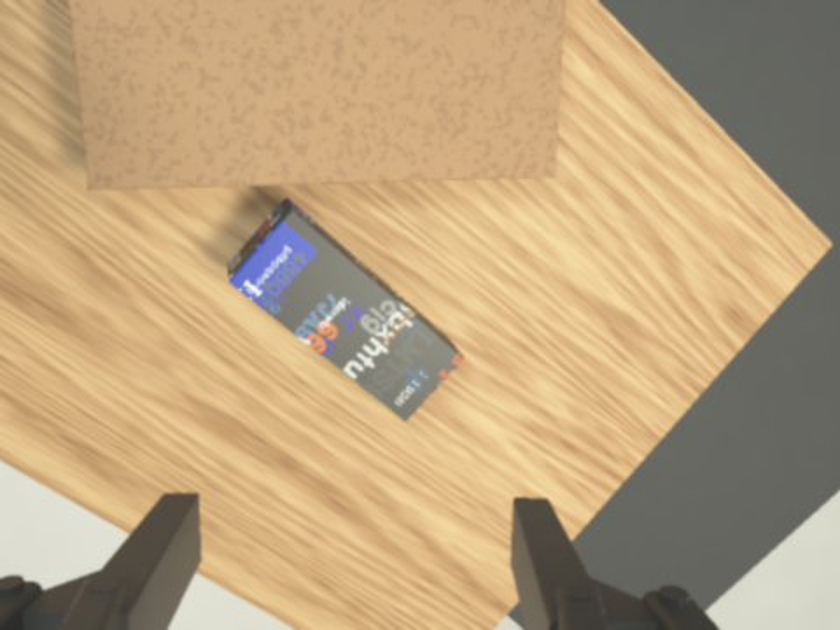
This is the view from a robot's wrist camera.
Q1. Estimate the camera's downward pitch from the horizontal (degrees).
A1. 69 degrees

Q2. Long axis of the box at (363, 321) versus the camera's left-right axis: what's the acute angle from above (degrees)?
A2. 44 degrees

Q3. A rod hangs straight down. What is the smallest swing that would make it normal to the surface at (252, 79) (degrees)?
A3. 0 degrees

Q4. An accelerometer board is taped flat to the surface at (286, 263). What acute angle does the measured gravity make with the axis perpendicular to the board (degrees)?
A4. 0 degrees

